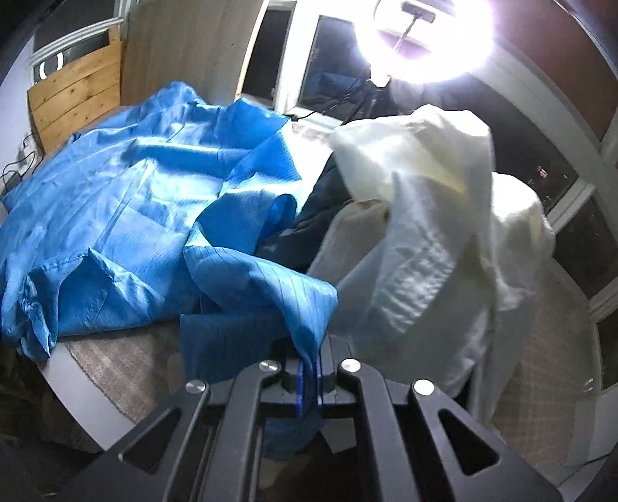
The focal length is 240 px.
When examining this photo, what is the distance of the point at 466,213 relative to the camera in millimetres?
138

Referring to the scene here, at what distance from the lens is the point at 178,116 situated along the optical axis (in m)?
0.419

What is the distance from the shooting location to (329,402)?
2.55 inches

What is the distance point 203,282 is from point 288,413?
8.0 centimetres

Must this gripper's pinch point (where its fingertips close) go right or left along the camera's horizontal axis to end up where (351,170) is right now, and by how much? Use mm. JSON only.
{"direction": "right", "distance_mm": 31}

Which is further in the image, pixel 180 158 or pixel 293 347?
pixel 180 158

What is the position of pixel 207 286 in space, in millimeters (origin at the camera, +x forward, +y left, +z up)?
(116, 54, -15)

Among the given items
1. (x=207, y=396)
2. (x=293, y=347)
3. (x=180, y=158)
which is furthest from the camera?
(x=180, y=158)

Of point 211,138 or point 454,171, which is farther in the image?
point 211,138

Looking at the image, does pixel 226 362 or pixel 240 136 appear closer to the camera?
pixel 226 362

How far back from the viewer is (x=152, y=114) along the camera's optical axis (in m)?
0.392

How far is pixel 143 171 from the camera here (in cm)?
30.6

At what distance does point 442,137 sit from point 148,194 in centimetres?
36.6

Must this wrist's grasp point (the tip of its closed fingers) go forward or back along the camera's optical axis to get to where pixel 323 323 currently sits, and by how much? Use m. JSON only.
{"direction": "back", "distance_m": 0.035}

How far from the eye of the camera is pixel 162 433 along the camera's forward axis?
4.3 cm

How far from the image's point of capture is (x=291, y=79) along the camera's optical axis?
495 mm

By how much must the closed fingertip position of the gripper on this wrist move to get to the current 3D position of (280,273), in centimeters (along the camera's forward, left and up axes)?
(-3.2, 1.3, 3.0)

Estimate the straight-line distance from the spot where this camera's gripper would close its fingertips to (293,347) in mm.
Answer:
40

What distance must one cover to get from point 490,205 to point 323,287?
5.35 inches

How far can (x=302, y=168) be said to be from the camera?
40.6 cm

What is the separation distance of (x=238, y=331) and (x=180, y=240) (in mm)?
190

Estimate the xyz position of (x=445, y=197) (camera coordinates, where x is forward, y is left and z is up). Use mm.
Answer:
(139, -92, 41)

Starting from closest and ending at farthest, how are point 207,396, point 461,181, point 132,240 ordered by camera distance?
1. point 207,396
2. point 461,181
3. point 132,240

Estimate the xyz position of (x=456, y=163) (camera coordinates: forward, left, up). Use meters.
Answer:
(0.141, -0.108, 0.069)

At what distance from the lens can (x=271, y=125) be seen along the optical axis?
35.8cm

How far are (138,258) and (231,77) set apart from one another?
474 mm

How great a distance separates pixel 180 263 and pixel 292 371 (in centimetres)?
21.2
